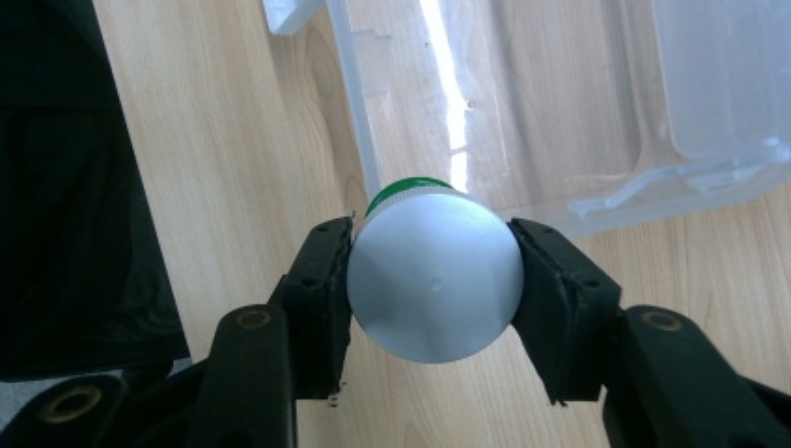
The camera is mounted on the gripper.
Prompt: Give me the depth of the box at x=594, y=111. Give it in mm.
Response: 270 mm.

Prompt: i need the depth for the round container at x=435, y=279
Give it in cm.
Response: 8.8 cm.

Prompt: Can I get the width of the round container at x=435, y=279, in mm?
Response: 39 mm.

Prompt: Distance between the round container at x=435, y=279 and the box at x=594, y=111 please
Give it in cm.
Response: 23.7 cm.

